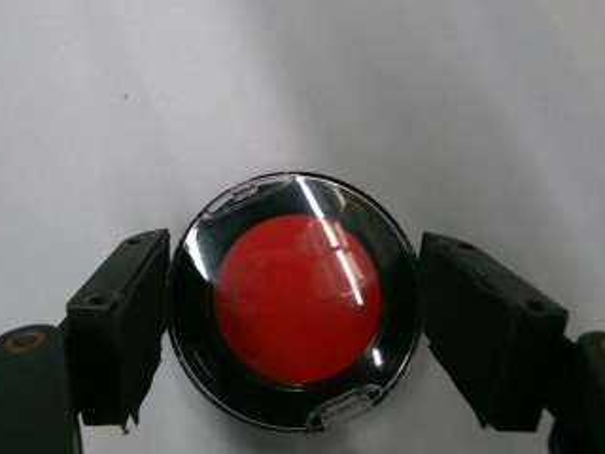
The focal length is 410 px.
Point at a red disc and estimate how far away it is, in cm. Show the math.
Pixel: (295, 286)
Endpoints: (238, 240), (357, 359)
Size in the image = sqrt((357 - 238)^2 + (359 - 240)^2) = 168 px
Physical size: about 3.3 cm
Depth = focal length * physical size / size in the image = 410 * 3.3 / 168 = 8.1 cm
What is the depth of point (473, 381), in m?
0.074
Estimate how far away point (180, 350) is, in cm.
8.3
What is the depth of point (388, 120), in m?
0.119
